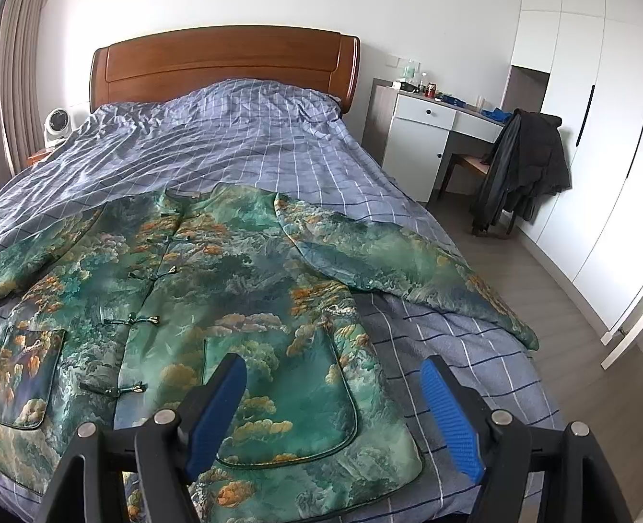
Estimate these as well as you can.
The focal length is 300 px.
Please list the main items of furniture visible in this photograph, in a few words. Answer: Bed, desk, chair, wardrobe
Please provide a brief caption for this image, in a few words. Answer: Patterned green jacket laid on a bed
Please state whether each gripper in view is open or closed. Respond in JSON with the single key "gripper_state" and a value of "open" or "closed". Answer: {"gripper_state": "open"}
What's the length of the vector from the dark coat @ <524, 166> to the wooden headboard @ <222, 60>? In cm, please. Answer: roughly 186.9 centimeters
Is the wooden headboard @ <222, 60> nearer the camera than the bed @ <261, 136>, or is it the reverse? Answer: the bed
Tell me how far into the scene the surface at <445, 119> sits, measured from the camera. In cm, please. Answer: roughly 151.0 centimeters
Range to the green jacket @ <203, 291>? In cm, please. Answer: roughly 35.1 centimeters
